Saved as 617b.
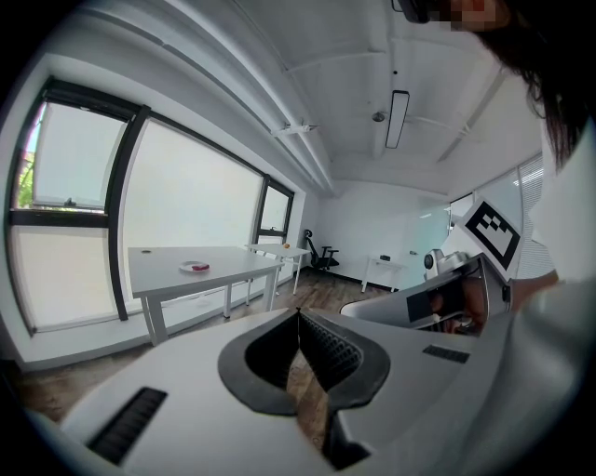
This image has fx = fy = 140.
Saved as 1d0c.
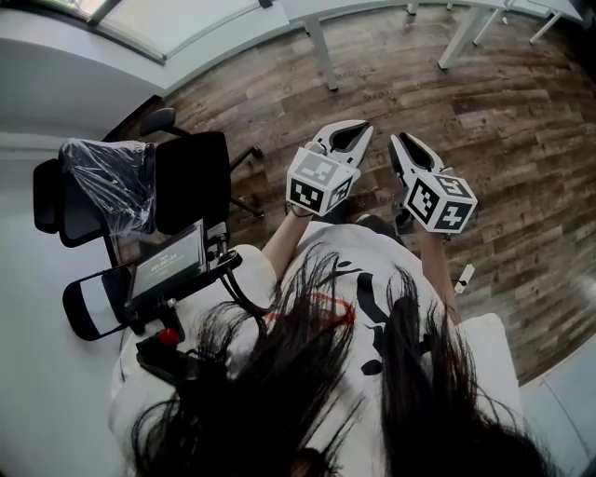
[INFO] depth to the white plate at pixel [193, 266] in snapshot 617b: 1.8 feet.
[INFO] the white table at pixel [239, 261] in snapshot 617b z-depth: 2.6 feet.
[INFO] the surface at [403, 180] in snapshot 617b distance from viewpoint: 7.4 feet.
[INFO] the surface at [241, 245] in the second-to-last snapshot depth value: 5.6 feet.
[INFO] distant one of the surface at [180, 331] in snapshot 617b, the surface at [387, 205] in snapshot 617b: The surface at [387, 205] in snapshot 617b.
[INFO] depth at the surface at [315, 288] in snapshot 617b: 7.6 feet.
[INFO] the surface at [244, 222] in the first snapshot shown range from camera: 5.4 feet.
